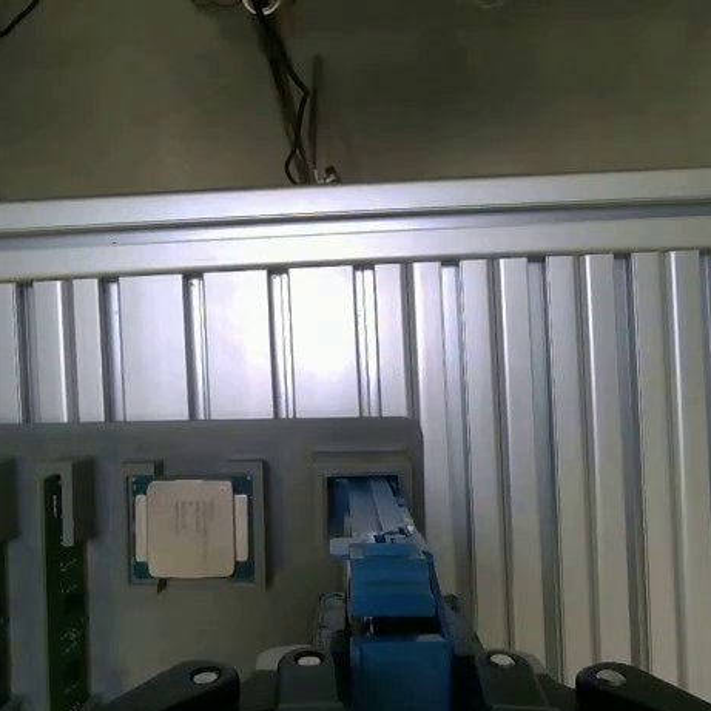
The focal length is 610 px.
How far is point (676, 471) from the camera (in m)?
0.278
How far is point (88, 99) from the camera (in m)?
1.134
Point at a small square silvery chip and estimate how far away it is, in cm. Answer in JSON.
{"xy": [190, 512], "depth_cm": 25.7}
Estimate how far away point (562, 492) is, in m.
0.277
